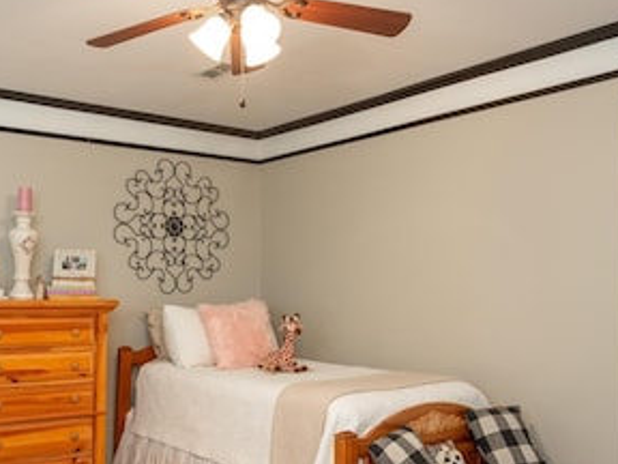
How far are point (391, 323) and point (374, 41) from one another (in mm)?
1666

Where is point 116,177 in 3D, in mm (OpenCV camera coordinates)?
(-1243, -352, 4607)

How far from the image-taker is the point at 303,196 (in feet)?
16.4

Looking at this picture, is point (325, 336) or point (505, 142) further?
point (325, 336)

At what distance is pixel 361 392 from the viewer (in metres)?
3.18

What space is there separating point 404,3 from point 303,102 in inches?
60.7

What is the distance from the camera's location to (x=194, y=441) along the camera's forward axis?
371 cm

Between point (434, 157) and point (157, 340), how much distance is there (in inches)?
78.2

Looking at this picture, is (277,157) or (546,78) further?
(277,157)

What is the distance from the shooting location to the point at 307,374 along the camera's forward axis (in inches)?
152

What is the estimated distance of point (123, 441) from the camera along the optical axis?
14.2 ft

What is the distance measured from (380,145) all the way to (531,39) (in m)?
1.18

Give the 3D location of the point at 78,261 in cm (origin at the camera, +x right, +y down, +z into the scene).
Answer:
(-139, 17, 424)

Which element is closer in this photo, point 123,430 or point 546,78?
point 546,78

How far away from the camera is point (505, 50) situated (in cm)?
362

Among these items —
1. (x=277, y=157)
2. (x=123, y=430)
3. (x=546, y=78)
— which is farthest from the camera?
(x=277, y=157)

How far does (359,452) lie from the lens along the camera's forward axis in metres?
2.91

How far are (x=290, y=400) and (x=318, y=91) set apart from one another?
6.08 feet

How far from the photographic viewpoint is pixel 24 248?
3888mm

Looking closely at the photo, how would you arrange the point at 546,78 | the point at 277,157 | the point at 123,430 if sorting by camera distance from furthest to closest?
the point at 277,157
the point at 123,430
the point at 546,78

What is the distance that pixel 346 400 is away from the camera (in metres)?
3.05

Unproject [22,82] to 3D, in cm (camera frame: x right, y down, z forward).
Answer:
(-159, -82, 390)

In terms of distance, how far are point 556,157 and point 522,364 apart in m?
0.99
